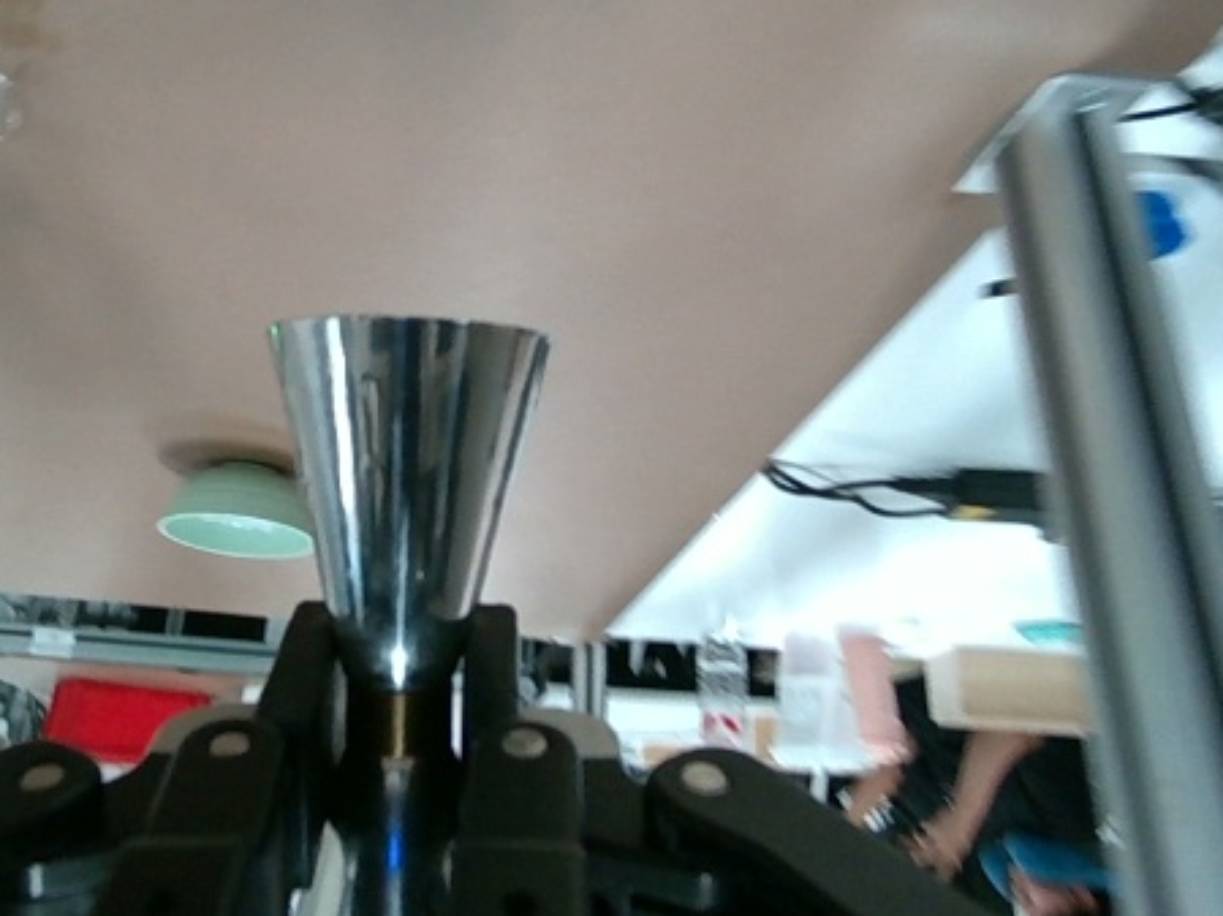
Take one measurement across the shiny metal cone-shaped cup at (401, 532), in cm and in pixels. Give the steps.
Real size ≈ 4.9 cm
Edges: (394, 691), (411, 319)
Apparent size = √((411 - 394)² + (691 - 319)²) = 372 px
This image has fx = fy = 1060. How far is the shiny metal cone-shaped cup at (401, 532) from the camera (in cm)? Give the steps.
Distance from the camera = focal length × real size / apparent size = 1060 × 4.9 / 372 = 14.0 cm
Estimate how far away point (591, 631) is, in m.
1.47
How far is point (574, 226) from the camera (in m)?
0.53
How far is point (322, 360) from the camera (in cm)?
14.0
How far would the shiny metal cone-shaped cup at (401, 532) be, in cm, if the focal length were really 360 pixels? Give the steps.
Distance from the camera = focal length × real size / apparent size = 360 × 4.9 / 372 = 4.7 cm
